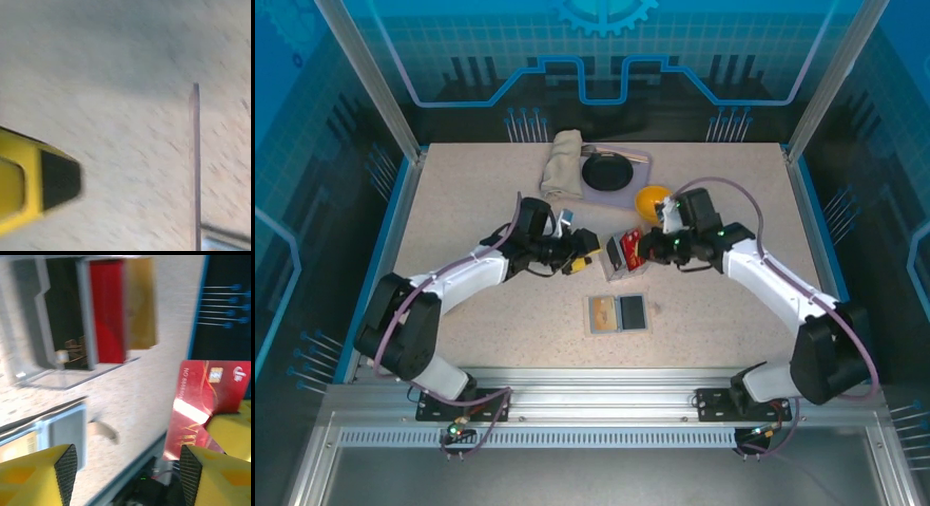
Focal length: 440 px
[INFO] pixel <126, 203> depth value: 13.2 inches.
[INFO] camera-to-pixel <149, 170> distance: 12.5 inches.
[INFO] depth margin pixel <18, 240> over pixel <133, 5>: 4.5 inches.
